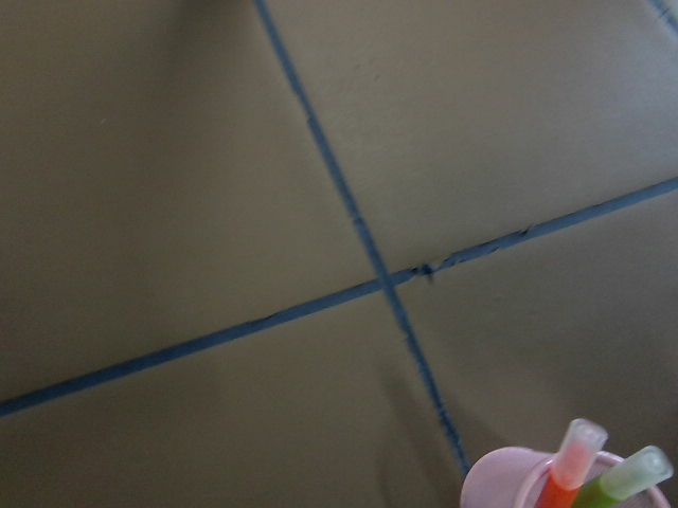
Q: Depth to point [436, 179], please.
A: I'd estimate 16.6 inches.
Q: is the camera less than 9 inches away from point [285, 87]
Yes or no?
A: No.
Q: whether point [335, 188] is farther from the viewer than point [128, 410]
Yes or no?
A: Yes.
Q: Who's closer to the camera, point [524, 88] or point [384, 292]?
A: Should be point [384, 292].
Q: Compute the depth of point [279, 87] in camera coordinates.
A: That's 17.4 inches.
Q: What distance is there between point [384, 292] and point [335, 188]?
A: My estimate is 3.8 inches.
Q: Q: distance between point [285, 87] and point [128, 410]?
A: Just about 11.6 inches.
